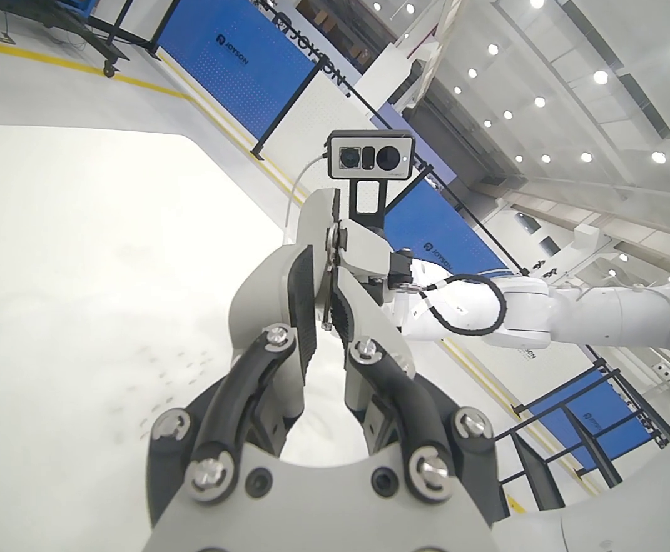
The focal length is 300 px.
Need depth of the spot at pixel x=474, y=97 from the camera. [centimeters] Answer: 581.2
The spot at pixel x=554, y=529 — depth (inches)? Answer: 13.2
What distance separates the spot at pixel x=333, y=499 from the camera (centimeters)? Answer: 5.6
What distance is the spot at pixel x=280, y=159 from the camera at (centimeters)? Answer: 327.6
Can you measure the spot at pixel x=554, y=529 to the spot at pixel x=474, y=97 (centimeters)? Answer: 713.7
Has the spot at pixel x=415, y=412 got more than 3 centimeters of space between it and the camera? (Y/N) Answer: Y
